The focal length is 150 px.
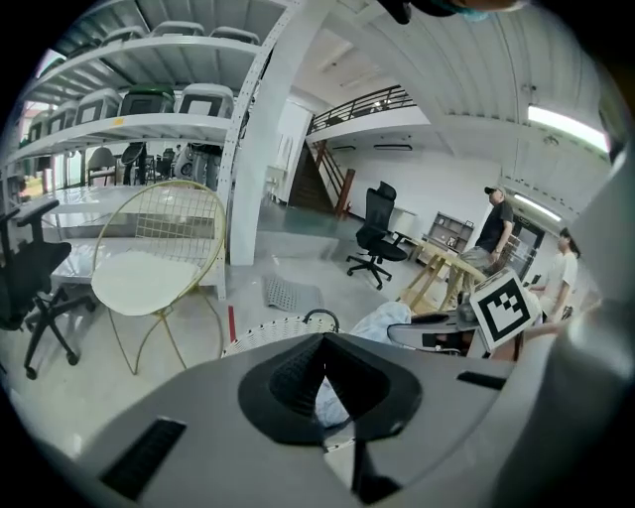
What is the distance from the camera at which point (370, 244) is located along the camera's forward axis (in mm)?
1592

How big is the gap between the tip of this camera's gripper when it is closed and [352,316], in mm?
1148

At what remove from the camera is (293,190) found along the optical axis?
3126 millimetres

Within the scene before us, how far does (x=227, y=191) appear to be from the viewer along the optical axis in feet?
2.073

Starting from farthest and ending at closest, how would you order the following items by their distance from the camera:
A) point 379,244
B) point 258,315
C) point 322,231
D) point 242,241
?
point 322,231
point 379,244
point 242,241
point 258,315

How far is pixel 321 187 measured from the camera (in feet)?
14.676

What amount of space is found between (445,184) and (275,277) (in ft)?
13.143

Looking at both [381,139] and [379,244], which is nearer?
[379,244]

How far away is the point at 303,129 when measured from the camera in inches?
101.41

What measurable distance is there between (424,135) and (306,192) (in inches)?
131.15

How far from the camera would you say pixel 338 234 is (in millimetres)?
2174

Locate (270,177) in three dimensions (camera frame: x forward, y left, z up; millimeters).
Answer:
(3091, 1153, 1872)

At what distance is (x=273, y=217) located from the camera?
2019mm

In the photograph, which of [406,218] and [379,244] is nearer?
[379,244]

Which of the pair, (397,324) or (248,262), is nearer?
(397,324)

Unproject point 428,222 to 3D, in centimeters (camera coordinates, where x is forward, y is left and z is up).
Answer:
(306.3, -253.2, 85.5)

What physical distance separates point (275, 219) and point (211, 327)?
1538mm

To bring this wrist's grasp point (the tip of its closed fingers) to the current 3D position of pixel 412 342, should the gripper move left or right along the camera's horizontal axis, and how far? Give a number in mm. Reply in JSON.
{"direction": "right", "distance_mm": 114}

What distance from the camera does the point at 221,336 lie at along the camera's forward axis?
0.688 metres

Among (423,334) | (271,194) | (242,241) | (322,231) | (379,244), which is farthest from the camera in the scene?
(271,194)

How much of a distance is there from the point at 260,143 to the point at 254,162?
151 mm

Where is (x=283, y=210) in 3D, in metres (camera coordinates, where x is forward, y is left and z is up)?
(2.611, 0.681, 0.872)

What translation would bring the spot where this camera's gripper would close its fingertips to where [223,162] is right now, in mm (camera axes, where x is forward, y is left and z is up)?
(442, 456, 500)

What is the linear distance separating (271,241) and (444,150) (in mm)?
4369

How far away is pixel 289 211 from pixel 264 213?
67.9cm

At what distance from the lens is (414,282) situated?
1.227 meters

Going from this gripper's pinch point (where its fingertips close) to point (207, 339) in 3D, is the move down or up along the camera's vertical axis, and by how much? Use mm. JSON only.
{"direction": "down", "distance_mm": 384}
